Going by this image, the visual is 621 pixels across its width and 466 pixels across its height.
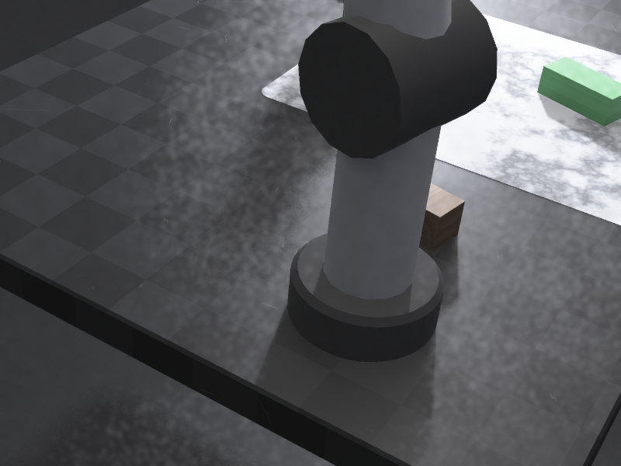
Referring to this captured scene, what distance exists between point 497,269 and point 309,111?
212 millimetres

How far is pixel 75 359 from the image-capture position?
151.3 centimetres

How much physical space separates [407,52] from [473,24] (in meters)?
0.052

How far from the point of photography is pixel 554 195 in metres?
0.748

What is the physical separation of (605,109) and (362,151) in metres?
0.402

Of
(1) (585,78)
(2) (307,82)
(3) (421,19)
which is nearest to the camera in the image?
(3) (421,19)

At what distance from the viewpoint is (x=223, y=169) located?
73.9 cm

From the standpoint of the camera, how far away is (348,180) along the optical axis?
540 mm

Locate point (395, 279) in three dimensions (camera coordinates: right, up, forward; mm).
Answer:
(49, -27, 574)

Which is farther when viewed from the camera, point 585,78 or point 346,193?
point 585,78

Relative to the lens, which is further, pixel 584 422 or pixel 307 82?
pixel 584 422

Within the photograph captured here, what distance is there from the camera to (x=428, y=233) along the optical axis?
67.5cm

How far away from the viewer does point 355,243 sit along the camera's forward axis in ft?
1.828

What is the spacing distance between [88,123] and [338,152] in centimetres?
30.2

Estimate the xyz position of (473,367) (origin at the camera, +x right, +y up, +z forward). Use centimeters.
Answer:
(9.7, -8.0, 58.9)

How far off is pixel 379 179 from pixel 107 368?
3.479ft

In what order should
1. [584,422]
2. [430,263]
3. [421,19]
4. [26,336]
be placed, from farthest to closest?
[26,336] → [430,263] → [584,422] → [421,19]

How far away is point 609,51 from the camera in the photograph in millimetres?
966

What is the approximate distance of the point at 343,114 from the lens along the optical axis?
50.6 cm

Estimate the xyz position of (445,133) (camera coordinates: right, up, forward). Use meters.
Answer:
(0.110, 0.081, 0.809)

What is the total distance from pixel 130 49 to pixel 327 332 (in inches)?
16.41

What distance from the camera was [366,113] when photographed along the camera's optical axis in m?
0.494
